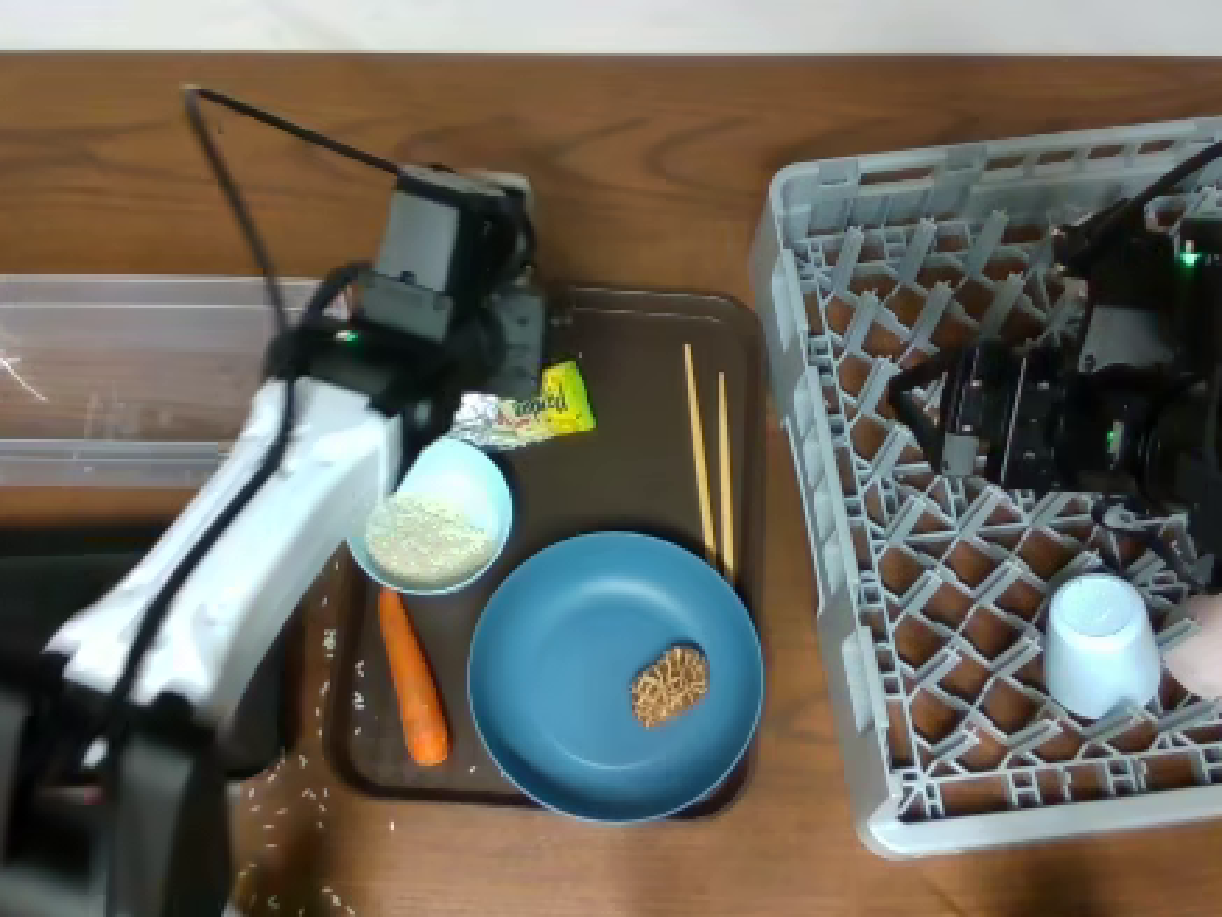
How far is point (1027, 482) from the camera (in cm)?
59.2
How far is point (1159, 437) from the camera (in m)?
0.533
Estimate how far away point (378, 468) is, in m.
0.569
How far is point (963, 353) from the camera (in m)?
0.594
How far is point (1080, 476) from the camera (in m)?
0.582
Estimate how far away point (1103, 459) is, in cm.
56.1
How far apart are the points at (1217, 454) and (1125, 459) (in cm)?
7.3
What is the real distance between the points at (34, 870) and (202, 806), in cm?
6.8
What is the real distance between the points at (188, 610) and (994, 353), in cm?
37.5
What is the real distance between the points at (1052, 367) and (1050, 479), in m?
0.053
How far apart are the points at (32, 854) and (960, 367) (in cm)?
44.2
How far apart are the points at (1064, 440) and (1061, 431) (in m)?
0.004
